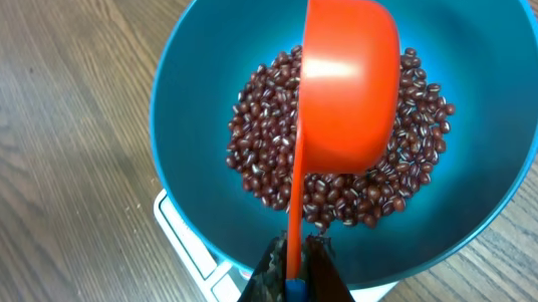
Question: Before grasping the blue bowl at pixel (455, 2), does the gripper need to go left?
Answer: no

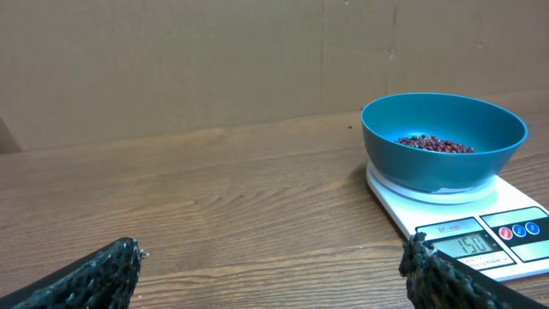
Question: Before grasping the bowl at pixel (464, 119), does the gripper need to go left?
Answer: no

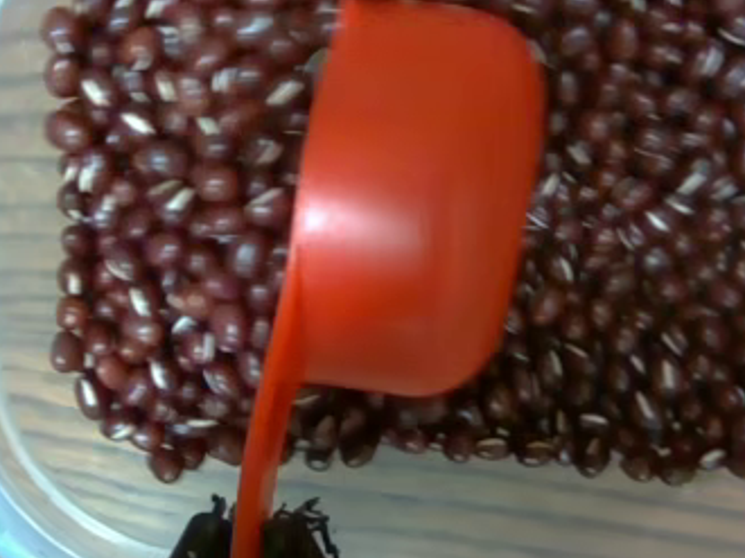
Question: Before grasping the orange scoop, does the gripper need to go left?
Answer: no

